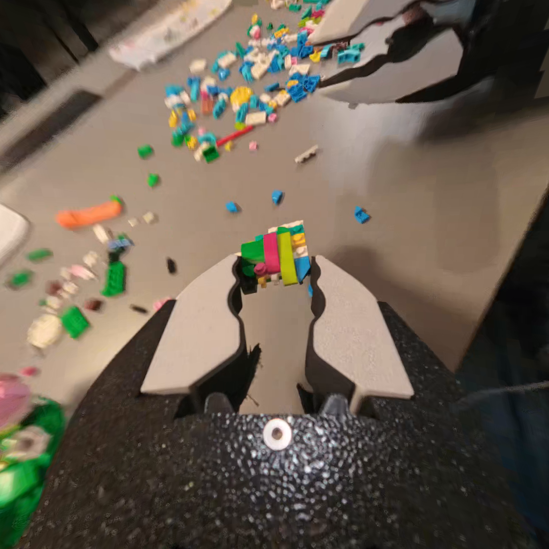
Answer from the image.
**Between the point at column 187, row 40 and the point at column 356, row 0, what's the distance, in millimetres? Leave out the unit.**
433

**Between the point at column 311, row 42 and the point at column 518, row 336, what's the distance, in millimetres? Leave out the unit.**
311

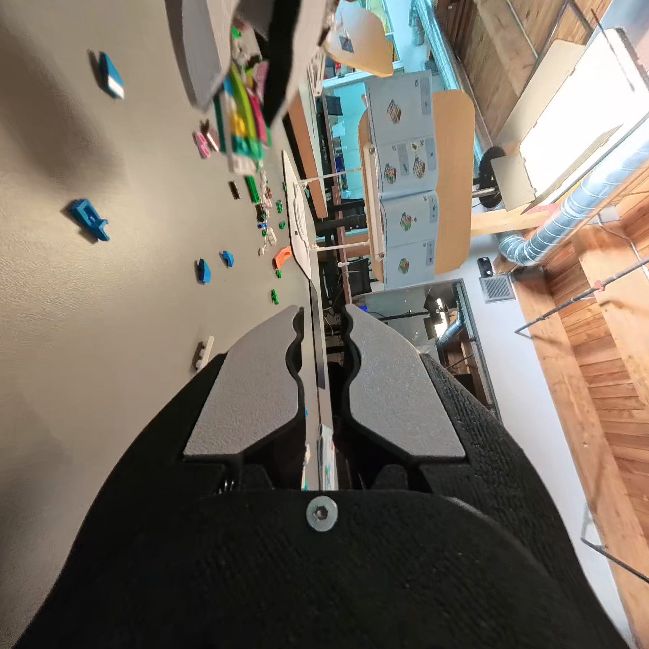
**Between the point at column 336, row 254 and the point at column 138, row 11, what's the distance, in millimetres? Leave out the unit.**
2159

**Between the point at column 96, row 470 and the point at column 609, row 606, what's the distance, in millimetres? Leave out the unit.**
5025

